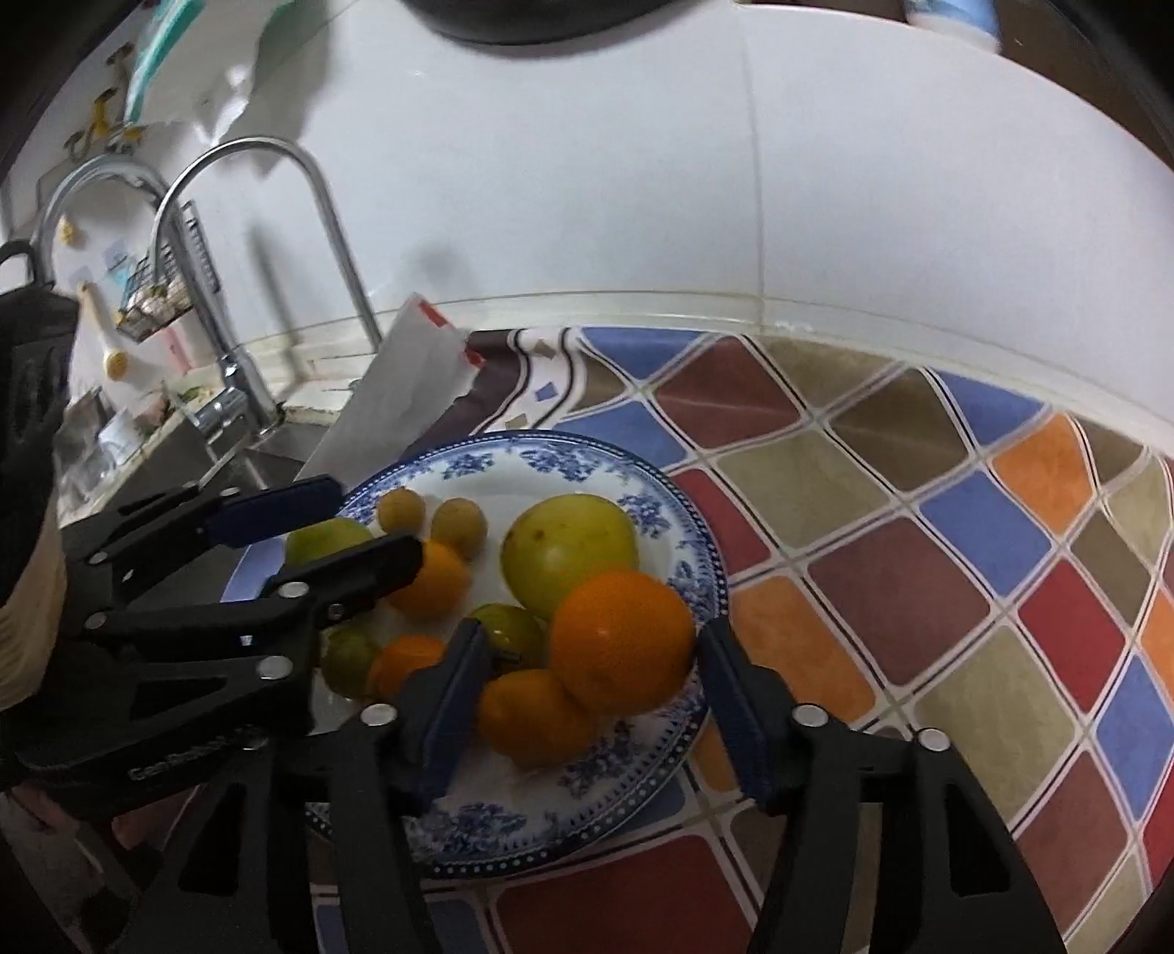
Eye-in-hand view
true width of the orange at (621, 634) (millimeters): 39
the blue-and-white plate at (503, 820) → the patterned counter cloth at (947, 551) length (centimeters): 21
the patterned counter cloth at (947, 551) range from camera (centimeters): 16
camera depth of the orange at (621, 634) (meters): 0.11
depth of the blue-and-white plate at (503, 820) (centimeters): 11
